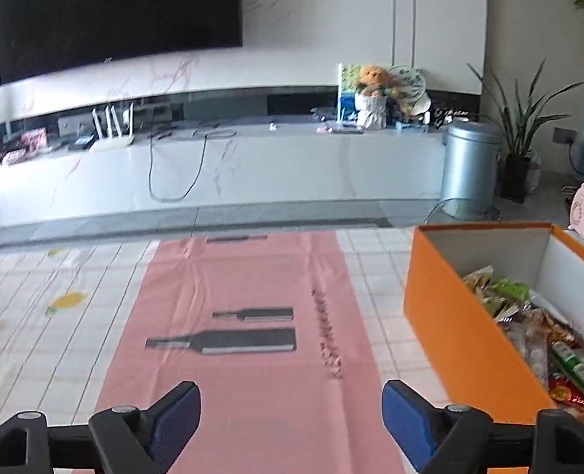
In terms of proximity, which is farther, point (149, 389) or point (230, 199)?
point (230, 199)

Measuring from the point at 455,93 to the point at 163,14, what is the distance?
4.733 ft

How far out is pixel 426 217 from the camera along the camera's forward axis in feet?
5.91

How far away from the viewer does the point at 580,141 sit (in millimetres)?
2169

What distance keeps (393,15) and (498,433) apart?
6.933 feet

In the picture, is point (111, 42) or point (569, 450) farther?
point (111, 42)

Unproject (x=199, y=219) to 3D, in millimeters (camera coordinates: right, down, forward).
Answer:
(-386, -77, 1794)

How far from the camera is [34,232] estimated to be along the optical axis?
5.785 feet

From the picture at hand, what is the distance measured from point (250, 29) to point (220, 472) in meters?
1.90

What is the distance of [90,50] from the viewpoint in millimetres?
1687

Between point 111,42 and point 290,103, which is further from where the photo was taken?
point 290,103

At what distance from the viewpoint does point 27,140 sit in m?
1.92

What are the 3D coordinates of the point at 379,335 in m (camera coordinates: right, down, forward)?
(0.102, 0.112, 0.485)

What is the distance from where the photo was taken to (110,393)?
400mm

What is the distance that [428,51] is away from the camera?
1919 millimetres

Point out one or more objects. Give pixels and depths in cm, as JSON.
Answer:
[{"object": "tiled table", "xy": [28, 304], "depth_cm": 54.6}, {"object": "pink mat", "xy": [254, 339], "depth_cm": 48.1}, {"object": "orange box", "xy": [457, 328], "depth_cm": 37.8}]

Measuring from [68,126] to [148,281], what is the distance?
5.726 feet

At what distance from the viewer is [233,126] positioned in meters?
1.97
